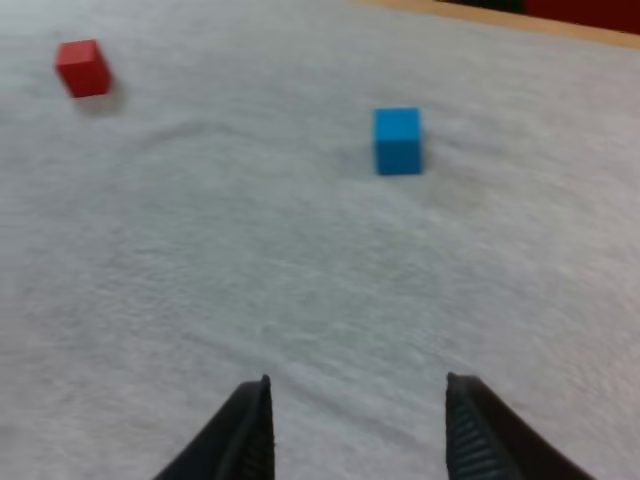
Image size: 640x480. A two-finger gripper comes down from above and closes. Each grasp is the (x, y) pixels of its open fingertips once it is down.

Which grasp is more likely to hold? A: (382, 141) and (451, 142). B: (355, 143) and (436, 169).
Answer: B

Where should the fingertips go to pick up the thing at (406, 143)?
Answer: [[362, 151], [432, 149]]

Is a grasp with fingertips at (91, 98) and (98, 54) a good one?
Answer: Yes

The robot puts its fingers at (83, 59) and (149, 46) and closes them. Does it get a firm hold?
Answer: No

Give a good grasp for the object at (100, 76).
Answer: [[58, 83], [119, 71]]

